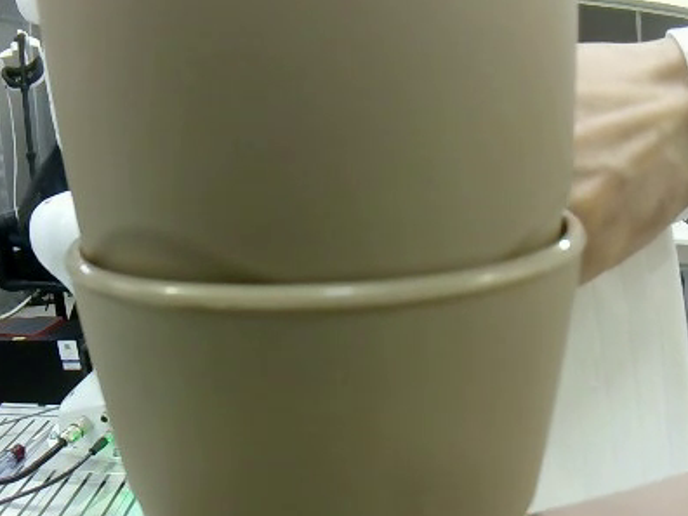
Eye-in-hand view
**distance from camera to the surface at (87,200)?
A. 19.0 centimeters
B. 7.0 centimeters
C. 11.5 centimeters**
B.

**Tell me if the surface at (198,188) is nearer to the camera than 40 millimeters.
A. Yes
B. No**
B.

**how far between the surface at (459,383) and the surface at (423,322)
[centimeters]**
1.0 centimeters

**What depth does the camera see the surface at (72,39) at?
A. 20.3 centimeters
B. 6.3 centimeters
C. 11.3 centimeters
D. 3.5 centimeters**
B.

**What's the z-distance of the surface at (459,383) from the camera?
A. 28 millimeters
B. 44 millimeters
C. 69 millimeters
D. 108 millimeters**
C.

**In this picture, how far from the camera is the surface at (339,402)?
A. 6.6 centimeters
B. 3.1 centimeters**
A.

